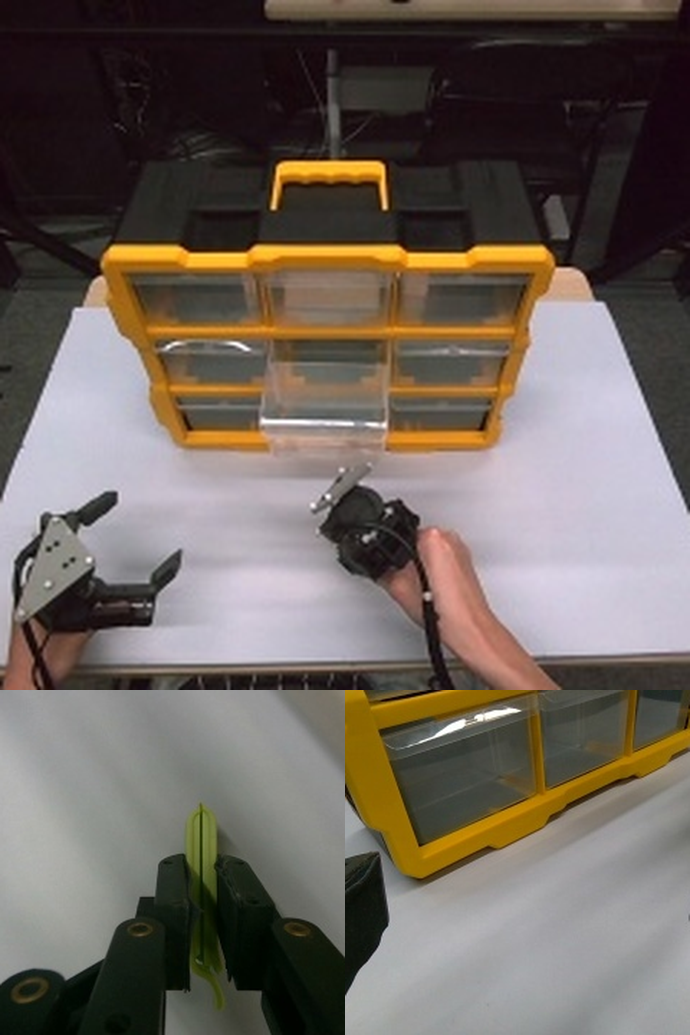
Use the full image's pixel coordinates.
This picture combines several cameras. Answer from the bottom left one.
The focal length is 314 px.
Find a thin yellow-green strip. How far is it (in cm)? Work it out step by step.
Location: (202, 844)
Opposite edges: (199, 805), (207, 981)
Span in pixels = √((207 − 199)² + (981 − 805)²) = 176 px
Real span ≈ 4.9 cm
Distance = focal length × real span / span in pixels = 314 × 4.9 / 176 = 8.7 cm
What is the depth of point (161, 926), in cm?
7.0
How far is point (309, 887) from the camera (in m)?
0.131
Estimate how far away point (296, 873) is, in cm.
13.2
